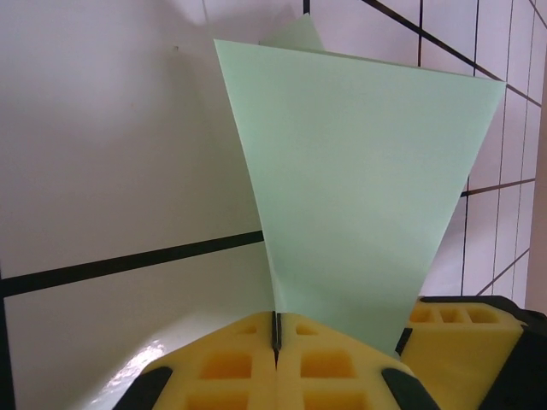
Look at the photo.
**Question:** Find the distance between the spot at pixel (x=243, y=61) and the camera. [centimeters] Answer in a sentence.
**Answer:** Along the camera's viewing axis, the spot at pixel (x=243, y=61) is 8.2 cm out.

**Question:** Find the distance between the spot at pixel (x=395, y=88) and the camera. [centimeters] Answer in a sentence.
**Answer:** Along the camera's viewing axis, the spot at pixel (x=395, y=88) is 8.2 cm out.

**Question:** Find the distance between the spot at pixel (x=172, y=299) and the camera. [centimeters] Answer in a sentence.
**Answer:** Along the camera's viewing axis, the spot at pixel (x=172, y=299) is 9.9 cm out.

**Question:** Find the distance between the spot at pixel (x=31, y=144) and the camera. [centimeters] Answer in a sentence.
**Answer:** Along the camera's viewing axis, the spot at pixel (x=31, y=144) is 7.2 cm out.

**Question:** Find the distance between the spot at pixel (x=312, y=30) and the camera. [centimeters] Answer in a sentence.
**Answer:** Along the camera's viewing axis, the spot at pixel (x=312, y=30) is 13.0 cm out.

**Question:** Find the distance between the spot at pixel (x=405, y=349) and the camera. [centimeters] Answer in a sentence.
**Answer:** Along the camera's viewing axis, the spot at pixel (x=405, y=349) is 13.3 cm out.

